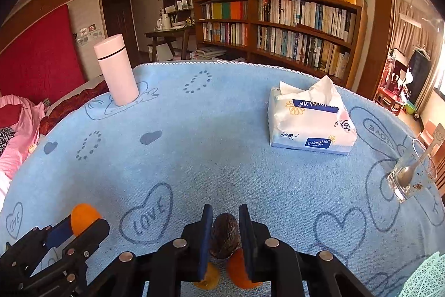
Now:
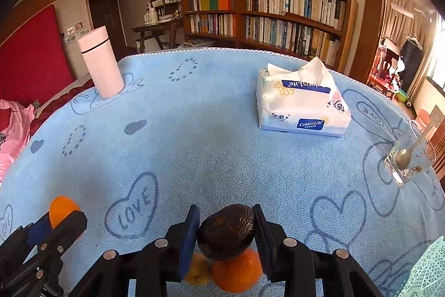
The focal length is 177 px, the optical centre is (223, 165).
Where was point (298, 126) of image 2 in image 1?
[306, 144]
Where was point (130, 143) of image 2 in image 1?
[146, 153]
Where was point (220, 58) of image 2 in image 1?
[234, 72]
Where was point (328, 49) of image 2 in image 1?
[338, 61]
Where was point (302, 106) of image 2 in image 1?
[311, 126]
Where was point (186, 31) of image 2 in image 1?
[198, 39]
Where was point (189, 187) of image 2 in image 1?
[203, 199]
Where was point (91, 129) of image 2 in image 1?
[106, 136]
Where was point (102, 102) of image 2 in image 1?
[116, 109]
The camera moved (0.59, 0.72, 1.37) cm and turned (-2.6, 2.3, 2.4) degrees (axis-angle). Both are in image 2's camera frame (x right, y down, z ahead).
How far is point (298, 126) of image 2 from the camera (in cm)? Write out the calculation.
Match in image 1: (306, 144)
Lens distortion: too large to triangulate
Estimated depth ≈ 20.4 cm
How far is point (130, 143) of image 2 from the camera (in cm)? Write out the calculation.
Match in image 1: (146, 153)
Lens distortion: too large to triangulate
Estimated depth ≈ 21.3 cm
